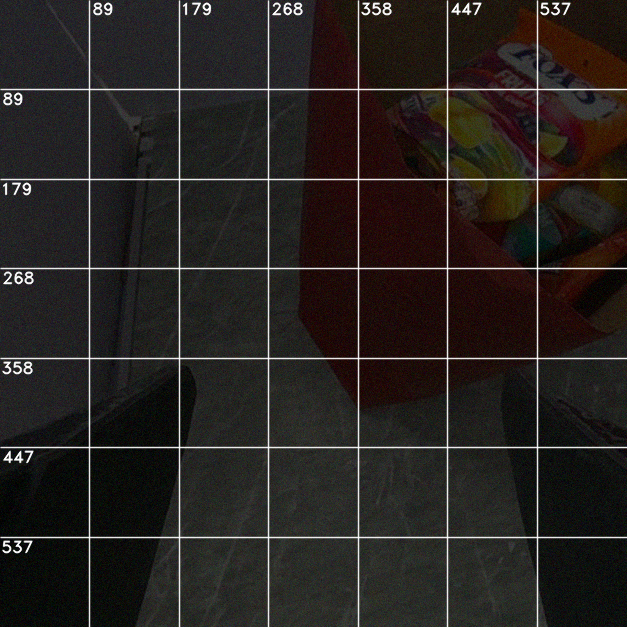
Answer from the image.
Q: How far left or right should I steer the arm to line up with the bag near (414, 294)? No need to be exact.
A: Right: 2 cm.
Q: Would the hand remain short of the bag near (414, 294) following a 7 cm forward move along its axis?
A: Yes.
